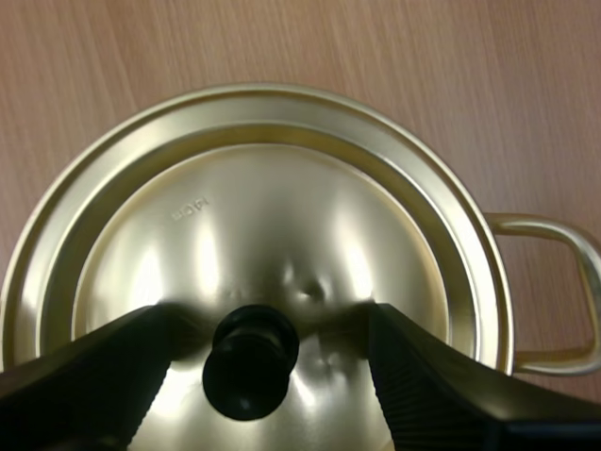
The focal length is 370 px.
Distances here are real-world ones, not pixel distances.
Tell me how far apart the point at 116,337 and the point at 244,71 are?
0.12 meters

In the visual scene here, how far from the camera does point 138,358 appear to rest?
0.382ft

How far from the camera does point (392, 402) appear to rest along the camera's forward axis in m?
0.11

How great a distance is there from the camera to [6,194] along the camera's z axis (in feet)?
0.53

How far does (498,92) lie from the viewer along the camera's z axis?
0.559 feet

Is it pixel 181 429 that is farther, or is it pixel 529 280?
pixel 529 280

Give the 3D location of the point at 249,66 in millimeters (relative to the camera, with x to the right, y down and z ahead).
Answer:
(-23, -72, 165)

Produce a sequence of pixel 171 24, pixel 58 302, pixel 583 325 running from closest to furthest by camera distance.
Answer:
pixel 58 302 < pixel 171 24 < pixel 583 325

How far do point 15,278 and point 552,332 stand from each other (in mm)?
231

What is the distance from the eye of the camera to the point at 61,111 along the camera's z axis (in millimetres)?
161

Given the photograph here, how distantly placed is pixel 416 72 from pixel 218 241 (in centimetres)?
11.8

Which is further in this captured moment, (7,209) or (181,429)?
(7,209)

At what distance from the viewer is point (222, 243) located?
0.436 feet

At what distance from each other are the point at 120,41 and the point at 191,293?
0.12m

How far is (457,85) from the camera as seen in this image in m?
0.17

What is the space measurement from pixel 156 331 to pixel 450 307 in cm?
10.5

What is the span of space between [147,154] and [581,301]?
0.21 metres

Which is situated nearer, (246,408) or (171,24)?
(246,408)

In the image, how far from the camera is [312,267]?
13.2 centimetres

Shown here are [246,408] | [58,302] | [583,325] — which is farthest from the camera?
[583,325]

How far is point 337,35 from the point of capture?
0.17 meters

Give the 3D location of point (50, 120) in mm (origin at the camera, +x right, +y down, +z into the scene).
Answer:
(-110, -46, 161)

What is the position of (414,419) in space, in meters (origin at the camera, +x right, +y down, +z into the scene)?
(0.029, 0.049, 0.092)
